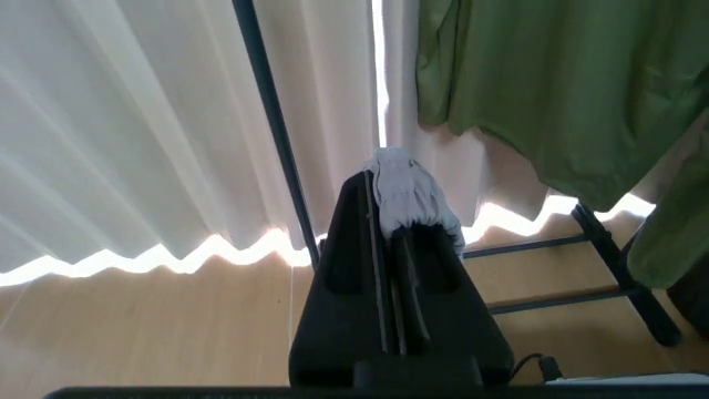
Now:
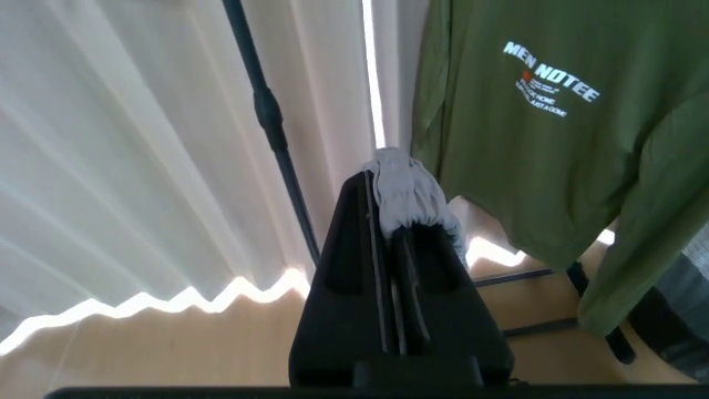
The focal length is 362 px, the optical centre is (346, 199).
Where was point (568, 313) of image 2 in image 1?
[595, 283]
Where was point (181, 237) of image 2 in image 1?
[144, 177]
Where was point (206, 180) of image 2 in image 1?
[169, 93]
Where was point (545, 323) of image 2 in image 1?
[568, 297]
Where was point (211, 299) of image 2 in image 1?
[181, 258]
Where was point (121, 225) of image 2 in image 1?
[70, 154]
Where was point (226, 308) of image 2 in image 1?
[198, 269]
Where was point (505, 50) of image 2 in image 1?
out of view
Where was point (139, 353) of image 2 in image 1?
[94, 316]
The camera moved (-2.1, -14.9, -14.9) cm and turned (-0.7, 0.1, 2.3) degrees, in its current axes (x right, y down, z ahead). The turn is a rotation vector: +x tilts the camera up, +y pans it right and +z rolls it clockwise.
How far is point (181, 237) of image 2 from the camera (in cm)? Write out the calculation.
Same point in image 1: (144, 177)
Lens distortion: small
Without the rotation = (144, 177) rotated by (0.7, -0.1, -2.3) degrees = (142, 181)
Disparity in y = 181 − 237 = -56 px
Pixels from centre = 181 − 199 = -18 px
Depth = (focal length × move down − pixels from centre × move ahead) ÷ disparity = (362 × (-14.9) − (-18) × (-14.9)) ÷ (-56) = (-5393.8 − 268.2) ÷ (-56) = -5662 ÷ (-56) = 101.1 cm
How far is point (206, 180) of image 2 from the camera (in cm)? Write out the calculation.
Same point in image 1: (169, 93)
Lens distortion: small
Without the rotation = (169, 93) rotated by (0.7, -0.1, -2.3) degrees = (163, 95)
Disparity in y = 95 − 180 = -85 px
Pixels from centre = 95 − 199 = -104 px
Depth = (focal length × move down − pixels from centre × move ahead) ÷ disparity = (362 × (-14.9) − (-104) × (-14.9)) ÷ (-85) = (-5393.8 − 1549.6) ÷ (-85) = -6943.4 ÷ (-85) = 81.7 cm
